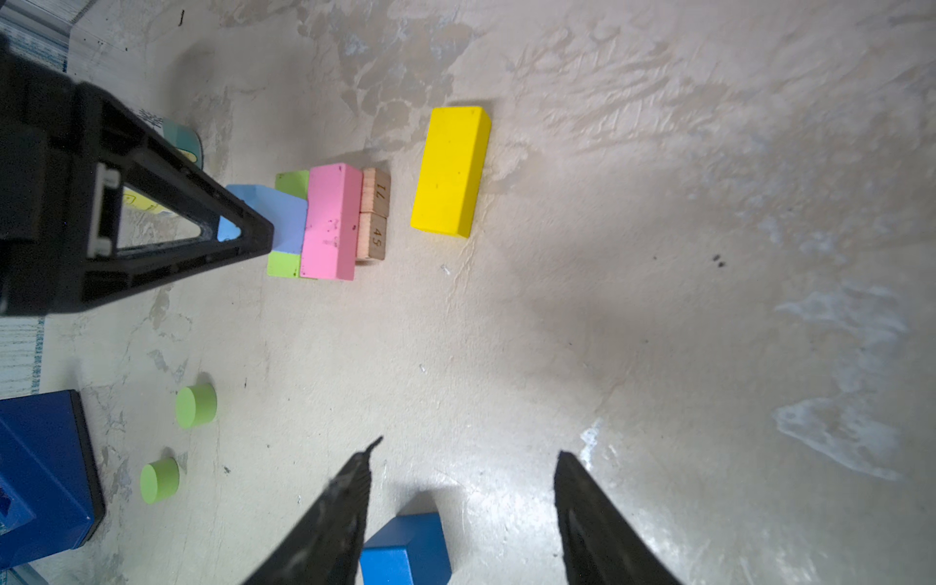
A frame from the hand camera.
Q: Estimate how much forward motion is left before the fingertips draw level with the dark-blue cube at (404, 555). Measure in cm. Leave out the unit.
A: 2.1
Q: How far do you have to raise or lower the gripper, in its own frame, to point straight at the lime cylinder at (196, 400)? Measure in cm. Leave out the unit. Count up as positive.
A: -10.1
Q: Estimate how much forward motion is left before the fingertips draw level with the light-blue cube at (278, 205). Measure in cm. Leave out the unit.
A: 11.7
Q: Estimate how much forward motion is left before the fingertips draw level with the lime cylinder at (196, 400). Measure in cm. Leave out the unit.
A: 13.2
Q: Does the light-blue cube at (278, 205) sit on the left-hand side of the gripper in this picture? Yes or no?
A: Yes
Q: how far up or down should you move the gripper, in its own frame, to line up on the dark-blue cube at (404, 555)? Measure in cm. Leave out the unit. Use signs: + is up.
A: -8.1
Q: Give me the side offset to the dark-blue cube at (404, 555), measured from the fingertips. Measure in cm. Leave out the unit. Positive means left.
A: 2.5
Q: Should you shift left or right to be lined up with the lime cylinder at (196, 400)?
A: left
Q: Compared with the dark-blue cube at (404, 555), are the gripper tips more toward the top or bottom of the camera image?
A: Top
